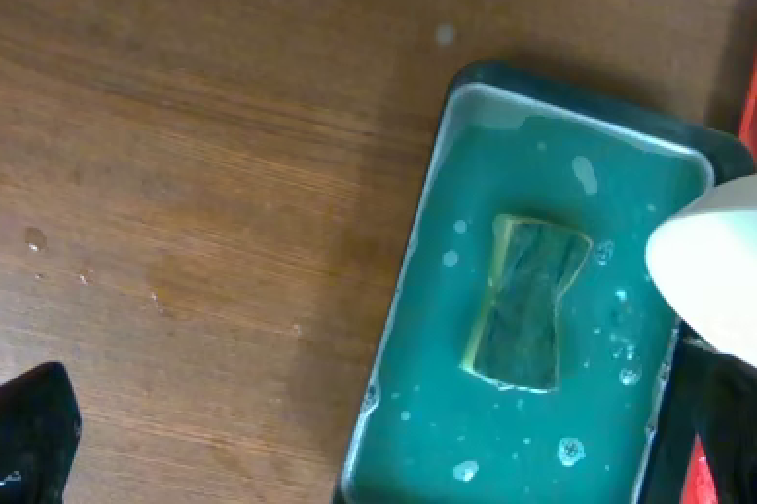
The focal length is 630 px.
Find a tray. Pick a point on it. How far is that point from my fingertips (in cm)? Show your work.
Where the fingertips would meet: pixel (386, 394), depth ≈ 9.5 cm
Tray: pixel (450, 448), depth ≈ 36.4 cm
Ahead = object depth - fingertip depth = 36.4 - 9.5 = 26.9 cm
Right of the fingertips ≈ 3.4 cm
Down from the fingertips ≈ 12.7 cm
Total distance = sqrt(ahead^2 + right^2 + down^2) = sqrt(26.9^2 + 3.4^2 + 12.7^2) = 29.9 cm
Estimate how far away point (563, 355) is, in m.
0.37
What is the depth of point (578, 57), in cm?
39.8
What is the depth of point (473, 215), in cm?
37.5
